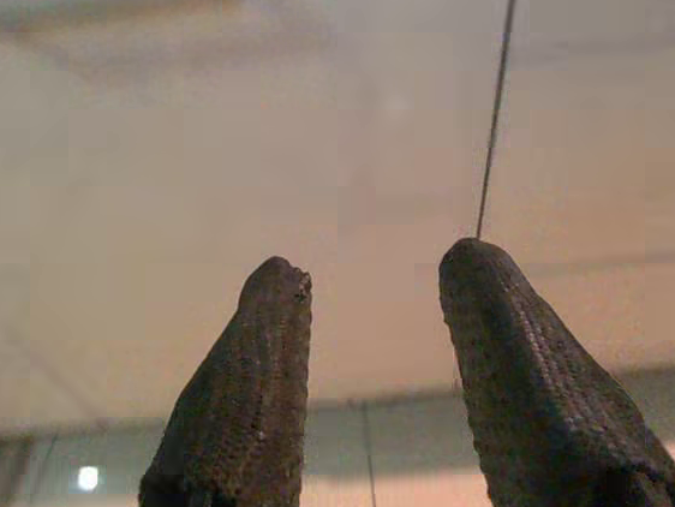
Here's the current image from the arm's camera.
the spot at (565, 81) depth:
388 mm
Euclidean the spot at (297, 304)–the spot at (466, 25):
338 mm
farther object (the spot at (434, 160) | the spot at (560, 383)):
the spot at (434, 160)
